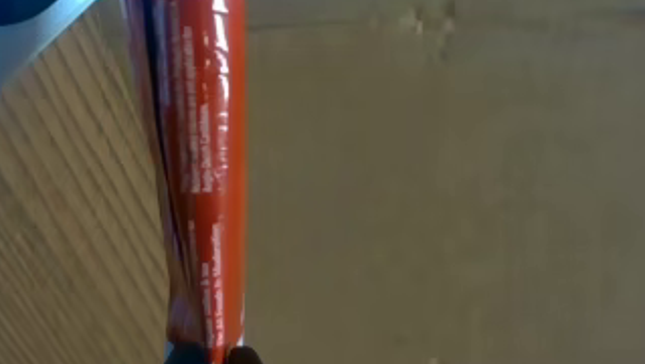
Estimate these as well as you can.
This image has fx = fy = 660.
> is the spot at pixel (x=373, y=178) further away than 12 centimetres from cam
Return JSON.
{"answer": true}
